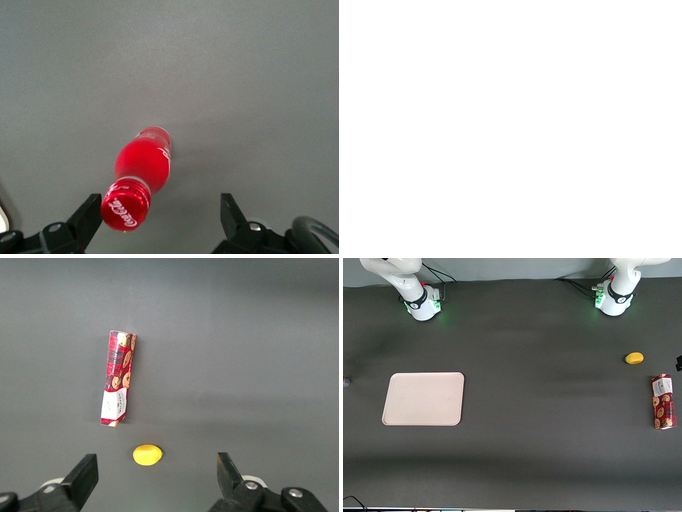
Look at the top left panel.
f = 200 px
Seen from the camera, of the bottle near (144,164) and the point at (88,165) the further one is the point at (88,165).
The distance between the camera and the point at (160,217) comes out to 0.311 meters.
In the real scene, the point at (257,85) and the bottle near (144,164) are separated by 0.213 meters, point to point.
The point at (257,85) sits 0.287 meters from the camera.
